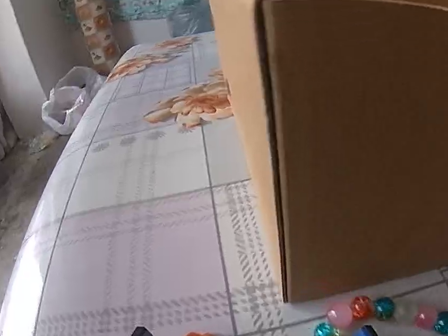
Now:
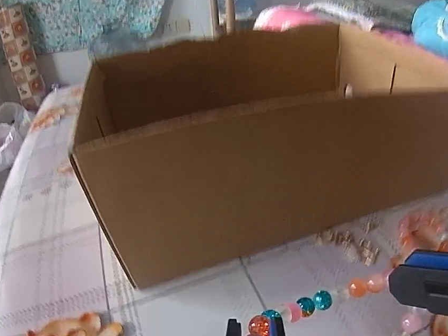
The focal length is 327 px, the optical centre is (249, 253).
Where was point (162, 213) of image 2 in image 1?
[385, 181]
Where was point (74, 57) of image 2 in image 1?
[152, 26]
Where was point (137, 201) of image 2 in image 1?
[357, 151]
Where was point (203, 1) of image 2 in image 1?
out of view
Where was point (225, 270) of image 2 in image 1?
[423, 286]
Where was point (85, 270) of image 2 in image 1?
[192, 260]
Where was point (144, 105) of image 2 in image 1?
hidden
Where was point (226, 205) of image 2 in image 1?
out of view
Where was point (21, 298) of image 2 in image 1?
[80, 291]
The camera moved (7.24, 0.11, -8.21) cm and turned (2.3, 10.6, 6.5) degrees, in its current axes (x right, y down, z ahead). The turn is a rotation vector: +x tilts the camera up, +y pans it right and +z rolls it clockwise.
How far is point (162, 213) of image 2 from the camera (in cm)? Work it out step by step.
Match in image 1: (385, 181)
Lens distortion: too large to triangulate
Estimated depth ≈ 18.4 cm
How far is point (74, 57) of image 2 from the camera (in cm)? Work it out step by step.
Match in image 1: (152, 26)
Lens distortion: too large to triangulate
Estimated depth ≈ 155.7 cm
